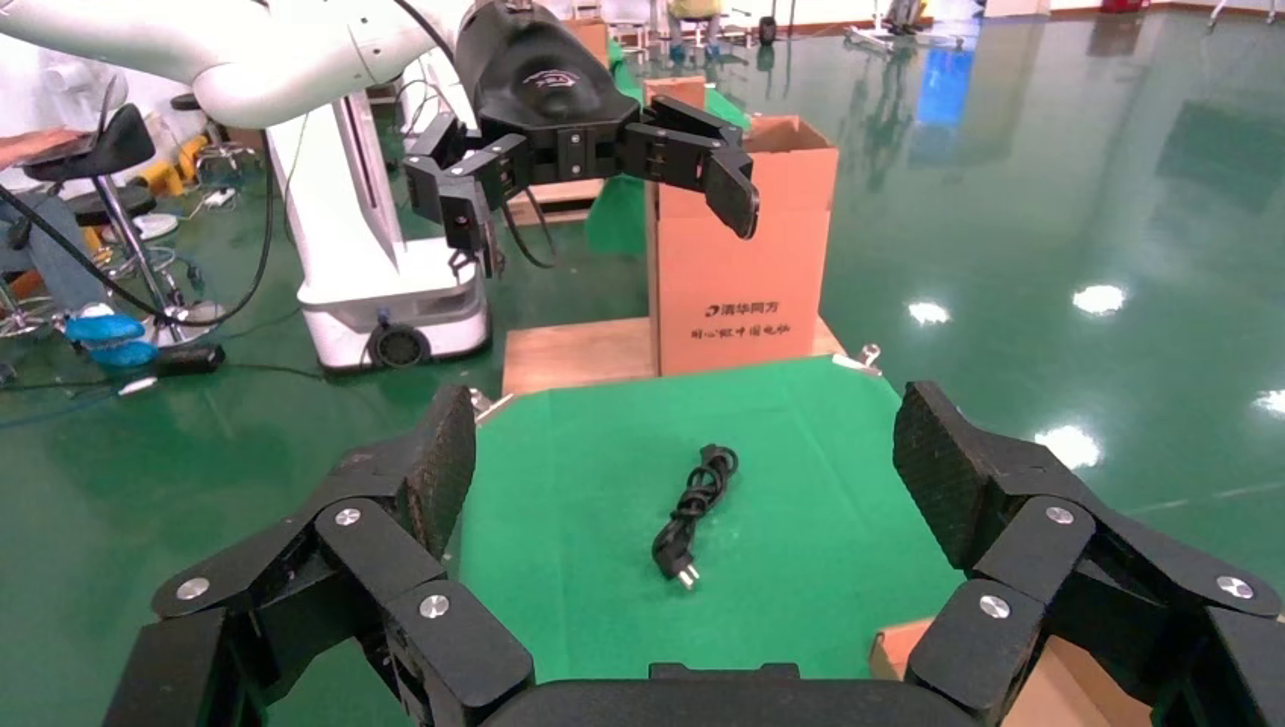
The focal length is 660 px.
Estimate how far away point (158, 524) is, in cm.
163.9
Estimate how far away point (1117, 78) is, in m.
4.328
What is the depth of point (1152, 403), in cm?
177.6
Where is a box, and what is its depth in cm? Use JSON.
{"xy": [734, 287], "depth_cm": 154.5}
